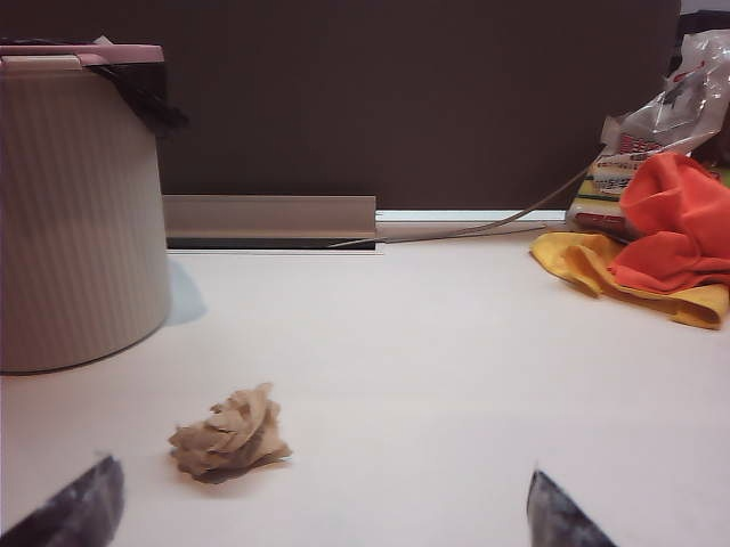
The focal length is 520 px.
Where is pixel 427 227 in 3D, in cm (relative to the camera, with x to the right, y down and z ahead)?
(8.7, -7.0, 81.1)

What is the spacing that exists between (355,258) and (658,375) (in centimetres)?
38.8

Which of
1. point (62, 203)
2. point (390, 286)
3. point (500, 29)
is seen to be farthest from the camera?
point (500, 29)

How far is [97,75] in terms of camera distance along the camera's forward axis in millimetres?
376

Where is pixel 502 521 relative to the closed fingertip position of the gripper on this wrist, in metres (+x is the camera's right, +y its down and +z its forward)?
(0.085, 0.109, 0.208)

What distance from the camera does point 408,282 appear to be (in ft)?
2.064

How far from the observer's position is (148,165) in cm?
46.4

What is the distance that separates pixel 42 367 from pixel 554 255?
57.8 centimetres

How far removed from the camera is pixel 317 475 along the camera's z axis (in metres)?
0.339

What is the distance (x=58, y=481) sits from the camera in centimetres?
33.6

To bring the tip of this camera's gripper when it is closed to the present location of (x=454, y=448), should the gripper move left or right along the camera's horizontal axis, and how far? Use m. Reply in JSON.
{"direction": "right", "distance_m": 0.067}

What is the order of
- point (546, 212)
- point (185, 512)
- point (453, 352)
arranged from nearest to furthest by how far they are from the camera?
point (185, 512) < point (453, 352) < point (546, 212)

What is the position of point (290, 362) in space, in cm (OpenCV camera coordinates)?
(-7.3, 8.2, 46.3)

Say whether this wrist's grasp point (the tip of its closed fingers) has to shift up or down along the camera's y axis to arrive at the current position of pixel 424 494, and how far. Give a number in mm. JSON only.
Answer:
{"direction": "down", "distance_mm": 102}

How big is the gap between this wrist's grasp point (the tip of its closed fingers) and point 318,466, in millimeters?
269

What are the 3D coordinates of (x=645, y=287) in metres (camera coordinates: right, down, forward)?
(0.300, 0.017, 0.572)

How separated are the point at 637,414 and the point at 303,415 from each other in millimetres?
253

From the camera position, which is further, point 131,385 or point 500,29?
point 500,29

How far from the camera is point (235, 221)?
0.812 m

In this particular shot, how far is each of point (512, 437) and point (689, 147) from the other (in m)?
0.479

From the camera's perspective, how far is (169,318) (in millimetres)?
543

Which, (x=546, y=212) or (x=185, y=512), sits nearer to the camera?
(x=185, y=512)

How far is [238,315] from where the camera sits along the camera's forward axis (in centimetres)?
55.1

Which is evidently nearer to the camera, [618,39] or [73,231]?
[73,231]

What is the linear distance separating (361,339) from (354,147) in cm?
39.1

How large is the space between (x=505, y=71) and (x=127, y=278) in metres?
0.580

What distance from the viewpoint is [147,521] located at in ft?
1.006
